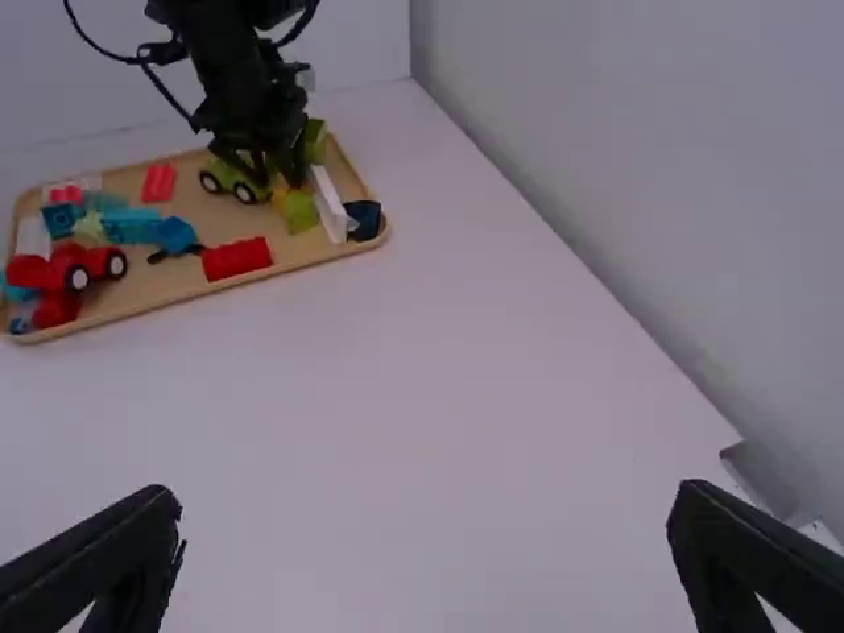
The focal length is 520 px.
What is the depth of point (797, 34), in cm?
31.2
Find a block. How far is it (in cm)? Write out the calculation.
Location: (300, 214)
Edges: (292, 192), (306, 230)
Size in the image = sqrt((306 - 292)^2 + (230 - 192)^2) = 40 px
True size ≈ 4.3 cm
Depth = focal length * true size / size in the image = 520 * 4.3 / 40 = 55.9 cm
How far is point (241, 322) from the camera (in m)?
0.480
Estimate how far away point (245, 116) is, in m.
0.483
